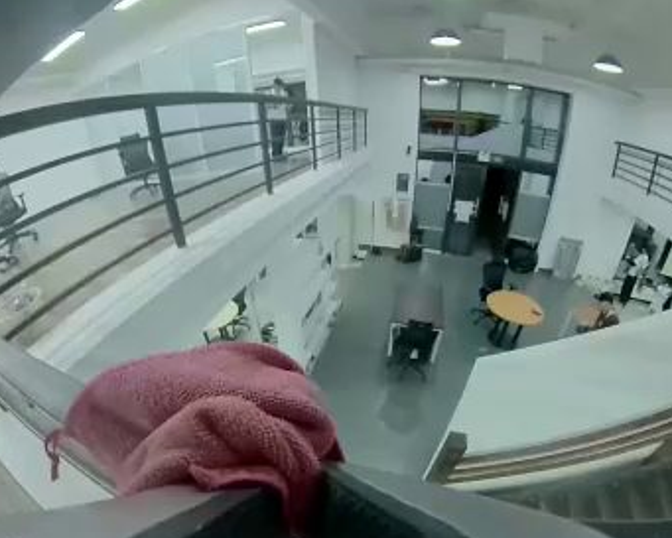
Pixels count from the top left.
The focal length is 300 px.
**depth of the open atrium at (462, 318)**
Approximately 5.72 meters

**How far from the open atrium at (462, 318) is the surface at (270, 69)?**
Approximately 6.99 meters

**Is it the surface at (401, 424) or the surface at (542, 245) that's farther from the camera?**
The surface at (542, 245)

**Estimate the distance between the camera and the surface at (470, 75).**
Approximately 6.11 meters

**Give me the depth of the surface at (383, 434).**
Approximately 3.52 meters

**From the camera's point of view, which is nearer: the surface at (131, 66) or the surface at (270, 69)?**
The surface at (131, 66)

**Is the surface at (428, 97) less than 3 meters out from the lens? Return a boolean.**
False

